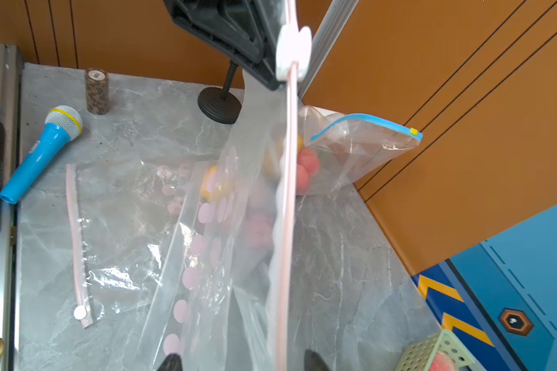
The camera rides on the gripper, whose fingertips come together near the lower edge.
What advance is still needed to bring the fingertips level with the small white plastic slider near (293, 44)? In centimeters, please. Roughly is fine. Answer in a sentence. The forward offset of the small white plastic slider near (293, 44) from the gripper's fingertips along the gripper's axis is 4cm.
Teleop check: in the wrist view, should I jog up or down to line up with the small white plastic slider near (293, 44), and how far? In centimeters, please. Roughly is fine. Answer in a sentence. According to the wrist camera, the small white plastic slider near (293, 44) sits relative to the claw's center line at 9cm up.
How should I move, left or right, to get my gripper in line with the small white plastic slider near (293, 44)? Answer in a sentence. The small white plastic slider near (293, 44) lies to the gripper's right.
